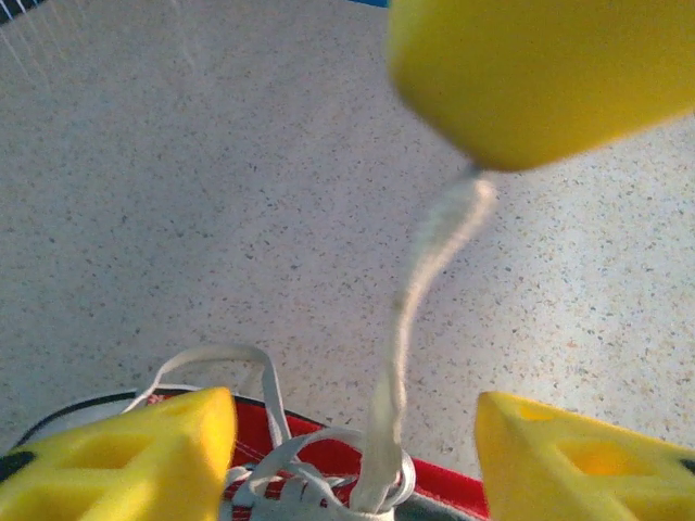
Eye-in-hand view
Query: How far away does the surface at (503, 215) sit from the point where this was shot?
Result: Depth: 31.7 centimeters.
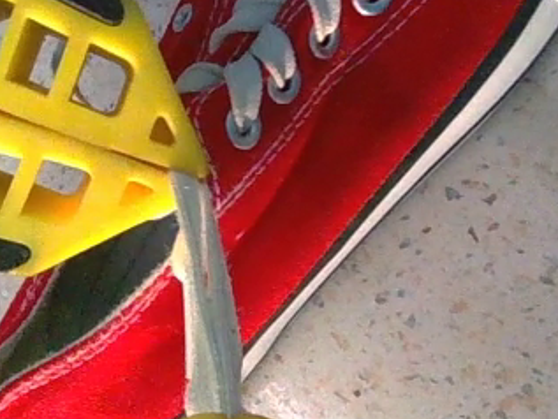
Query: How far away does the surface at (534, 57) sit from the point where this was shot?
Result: Depth: 16.6 centimeters.
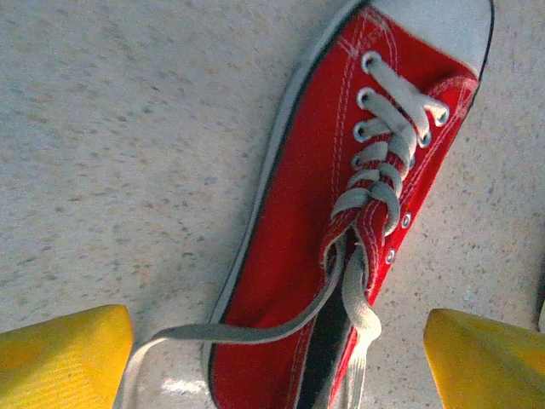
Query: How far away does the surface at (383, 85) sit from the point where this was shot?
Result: Depth: 15.2 centimeters.
